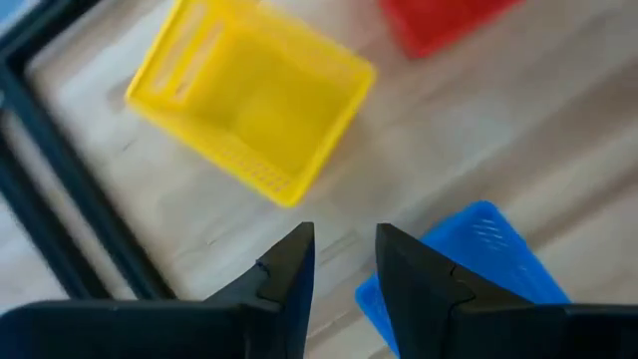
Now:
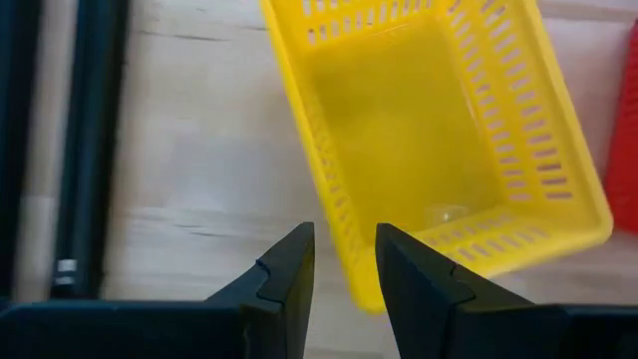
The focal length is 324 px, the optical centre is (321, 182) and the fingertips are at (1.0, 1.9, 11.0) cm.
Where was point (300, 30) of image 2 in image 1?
[168, 98]
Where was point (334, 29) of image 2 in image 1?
[187, 81]
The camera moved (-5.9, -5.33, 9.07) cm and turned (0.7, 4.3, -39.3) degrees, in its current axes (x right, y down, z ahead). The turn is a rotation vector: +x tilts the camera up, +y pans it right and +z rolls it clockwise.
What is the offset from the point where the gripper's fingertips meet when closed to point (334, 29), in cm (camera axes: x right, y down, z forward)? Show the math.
Same point in image 1: (187, 81)
Lens distortion: small
Without the rotation = (187, 81) rotated by (-0.7, -4.3, 39.3) degrees = (257, 11)
Parallax in x = 257 - 334 = -77 px
Pixels from centre = 257 - 321 = -64 px
Depth = (focal length * move right - pixels from centre * move ahead) / parallax = (324 * (-5.9) - (-64) * 9.07) / (-77) = (-1911.6 - (-580.48)) / (-77) = -1331.12 / (-77) = 17.3 cm
Right of the camera = (x - centre x) * depth / focal length = (334 - 321) * 17.3 / 324 = 0.7 cm
Down from the camera = (y - centre y) * depth / focal length = (29 - 182) * 17.3 / 324 = -8.2 cm
Offset = (right, down, depth) - fingertips = (0.7, -8.2, 17.3) - (1.0, 1.9, 11.0) = (-0.3, -10.1, 6.3) cm
Would the fingertips close on that exact spot? no
